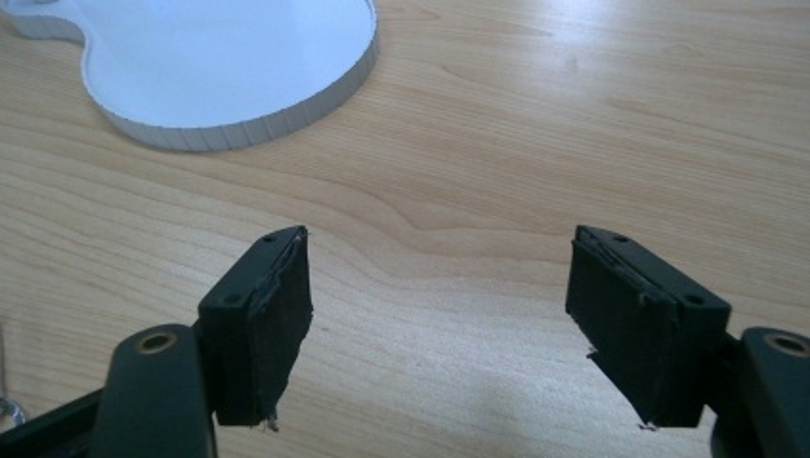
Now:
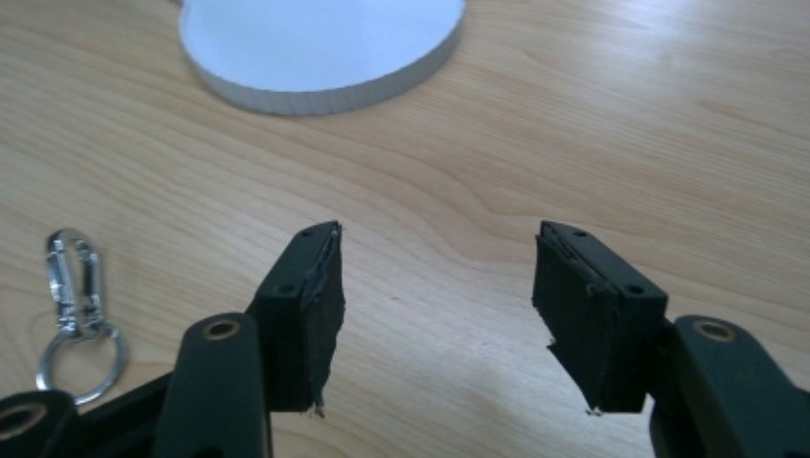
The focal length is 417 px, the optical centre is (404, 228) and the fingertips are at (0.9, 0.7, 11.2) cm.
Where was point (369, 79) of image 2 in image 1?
[285, 106]
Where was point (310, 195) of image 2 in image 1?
[231, 232]
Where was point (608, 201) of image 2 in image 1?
[529, 204]
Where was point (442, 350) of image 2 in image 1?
[375, 376]
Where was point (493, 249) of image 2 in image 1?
[421, 265]
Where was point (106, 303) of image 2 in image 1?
[6, 376]
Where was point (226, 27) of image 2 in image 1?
[131, 66]
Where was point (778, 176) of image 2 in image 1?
[681, 164]
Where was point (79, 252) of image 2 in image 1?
out of view
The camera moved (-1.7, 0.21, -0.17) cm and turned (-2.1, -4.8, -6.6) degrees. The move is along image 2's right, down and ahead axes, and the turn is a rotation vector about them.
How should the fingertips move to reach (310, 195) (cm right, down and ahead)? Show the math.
Match in image 1: (231, 232)
Lens distortion: small
Without the rotation = (231, 232) rotated by (2.1, 4.8, 6.6) degrees = (272, 199)
Parallax in x = 272 - 310 = -38 px
Pixels from centre = 272 - 404 = -132 px
Depth = (focal length * move right - pixels from centre * move ahead) / parallax = (417 * (-1.7) - (-132) * (-0.17)) / (-38) = (-708.9 - 22.44) / (-38) = -731.34 / (-38) = 19.2 cm
Right of the camera = (x - centre x) * depth / focal length = (310 - 404) * 19.2 / 417 = -4.3 cm
Down from the camera = (y - centre y) * depth / focal length = (195 - 228) * 19.2 / 417 = -1.5 cm
From the fingertips = (right, down, depth) - fingertips = (-4.3, -1.5, 19.2) - (0.9, 0.7, 11.2) = (-5.2, -2.2, 8.0) cm
If I closed now, would that point be between the fingertips? no
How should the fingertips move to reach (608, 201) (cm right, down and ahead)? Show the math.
Match in image 1: (529, 204)
Lens distortion: small
Without the rotation = (529, 204) rotated by (2.1, 4.8, 6.6) degrees = (571, 205)
Parallax in x = 571 - 608 = -37 px
Pixels from centre = 571 - 404 = 167 px
Depth = (focal length * move right - pixels from centre * move ahead) / parallax = (417 * (-1.7) - 167 * (-0.17)) / (-37) = (-708.9 - (-28.39)) / (-37) = -680.51 / (-37) = 18.4 cm
Right of the camera = (x - centre x) * depth / focal length = (608 - 404) * 18.4 / 417 = 9.0 cm
Down from the camera = (y - centre y) * depth / focal length = (201 - 228) * 18.4 / 417 = -1.2 cm
From the fingertips = (right, down, depth) - fingertips = (9.0, -1.2, 18.4) - (0.9, 0.7, 11.2) = (8.1, -1.9, 7.2) cm
If I closed now, would that point be between the fingertips? no
